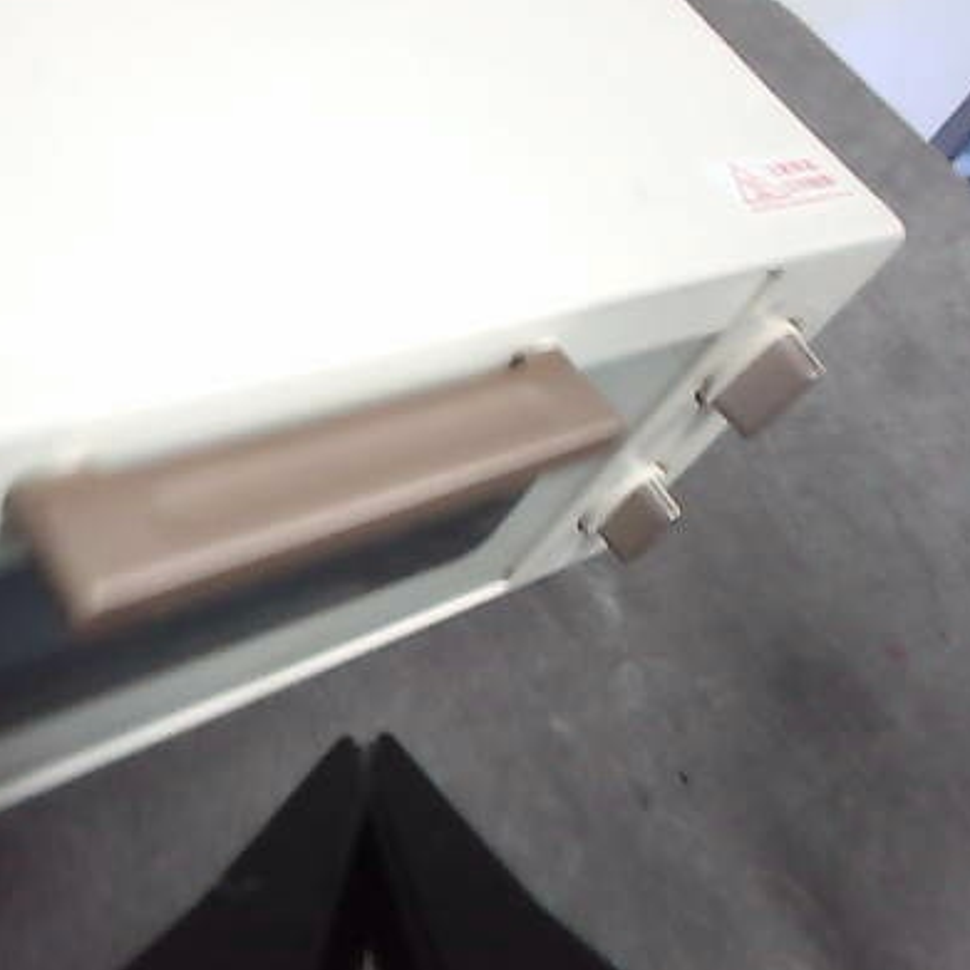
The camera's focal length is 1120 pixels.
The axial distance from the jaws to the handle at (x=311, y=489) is 9 centimeters.
